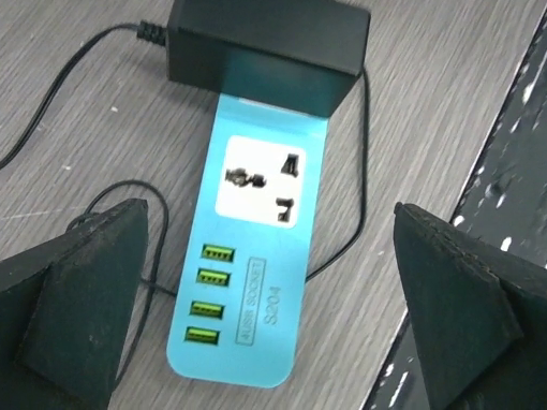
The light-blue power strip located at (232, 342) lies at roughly 17.4 centimeters from the camera.
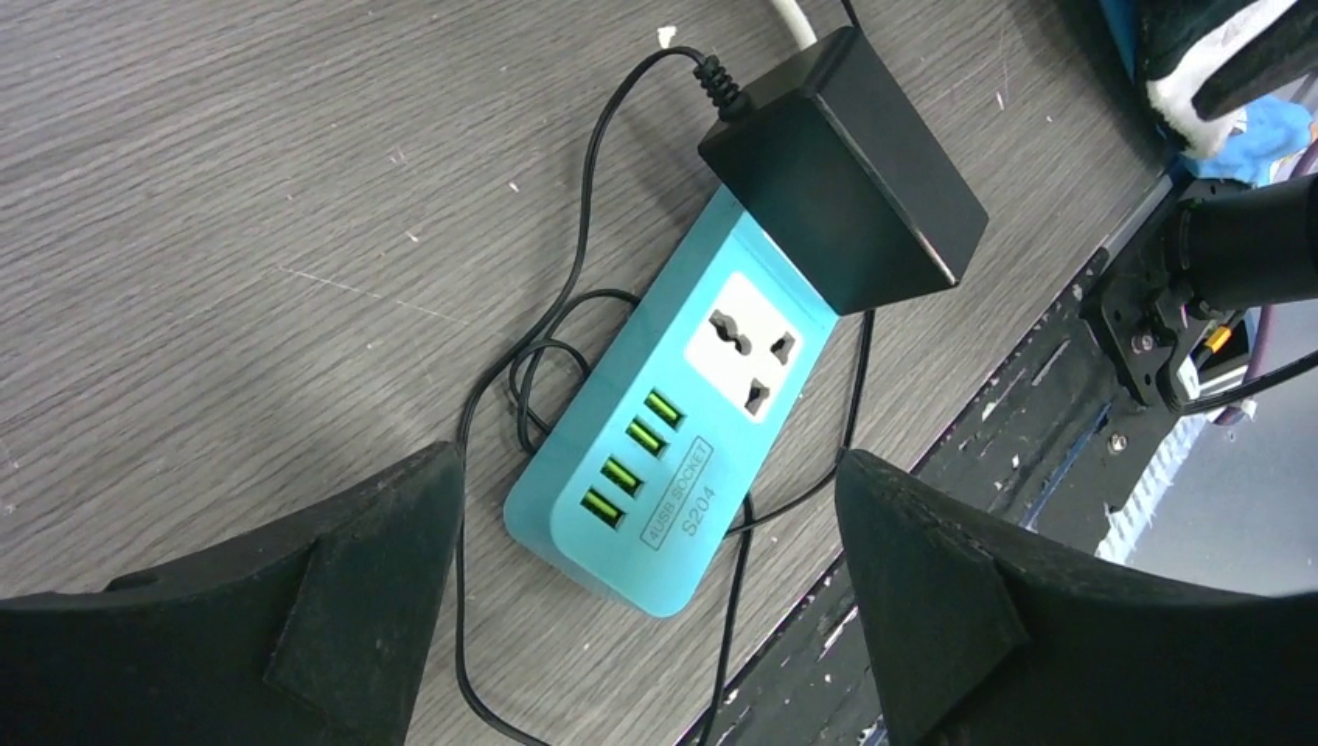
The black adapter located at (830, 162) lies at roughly 17.0 centimeters from the camera.
